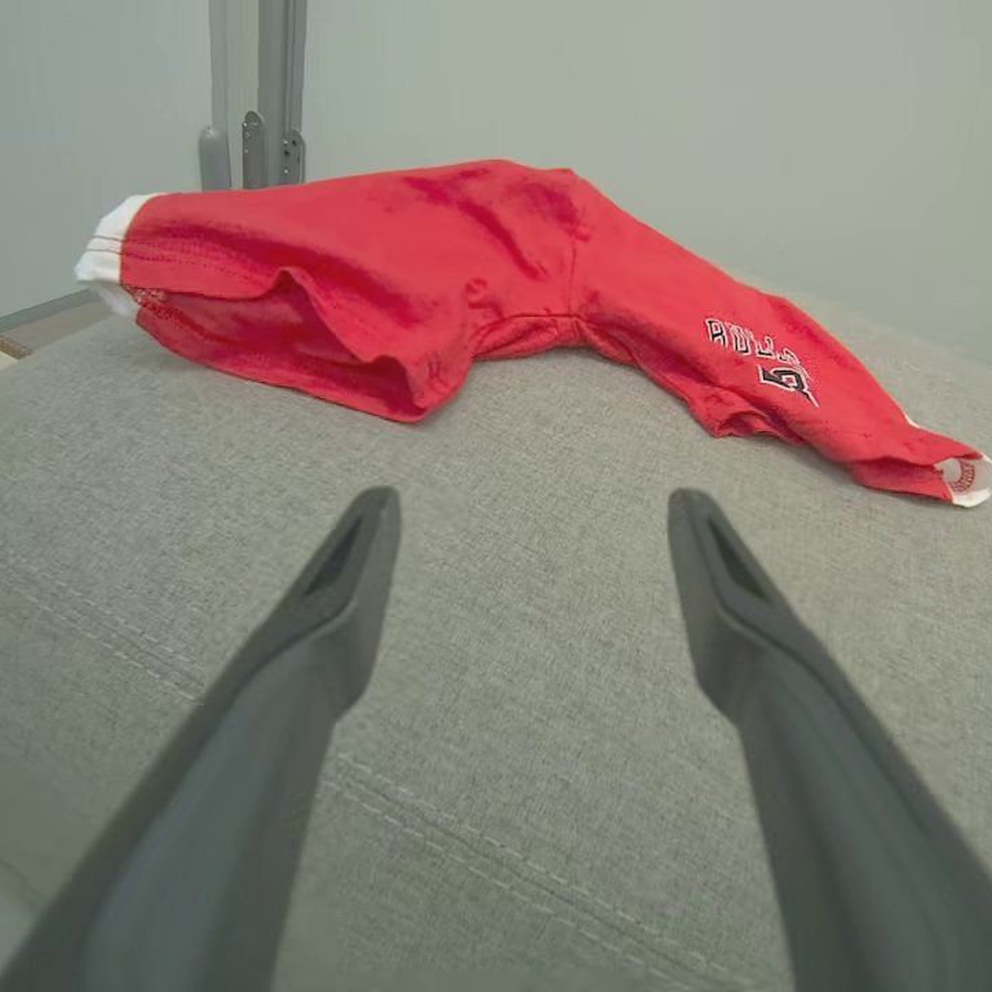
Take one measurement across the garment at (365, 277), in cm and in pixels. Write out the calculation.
True size ≈ 33.0 cm
Edge pixels: (94, 236), (846, 350)
Size in pixels = √((846 − 94)² + (350 − 236)²) = 761 px
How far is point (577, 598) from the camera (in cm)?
21.3
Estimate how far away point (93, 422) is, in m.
0.227
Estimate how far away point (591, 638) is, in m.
0.205
